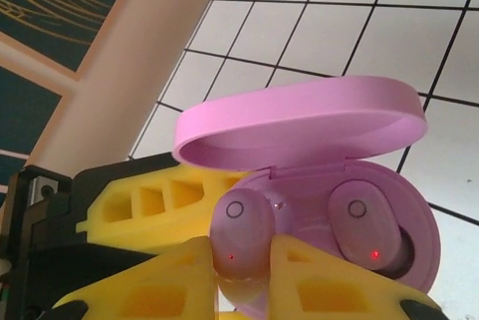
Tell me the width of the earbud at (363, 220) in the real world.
1.5 centimetres
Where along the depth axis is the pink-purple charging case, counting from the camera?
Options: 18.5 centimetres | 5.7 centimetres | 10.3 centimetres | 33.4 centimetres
10.3 centimetres
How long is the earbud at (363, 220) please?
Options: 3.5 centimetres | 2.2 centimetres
2.2 centimetres
